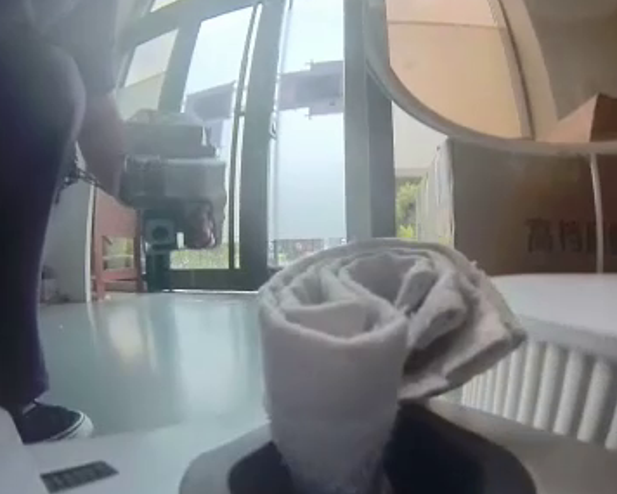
how far away is the point at (442, 87) from the camera in this shot
Use meters.
1.49 m
how far away is the point at (420, 132) from the camera in this shot
Use meters.
1.49 m
how far away is the point at (162, 271) from the camera in this shot
Use meters.
1.96 m
how far away is the point at (562, 84) from the camera in this shot
Use meters.
0.94 m
how far away is the point at (531, 179) from the camera in this shot
Use meters.
0.43 m
how far away is the point at (538, 132) from the camera in this shot
Use meters.
1.17 m
Would you say the point at (335, 61) lies more than 1 m from where the camera is?
Yes
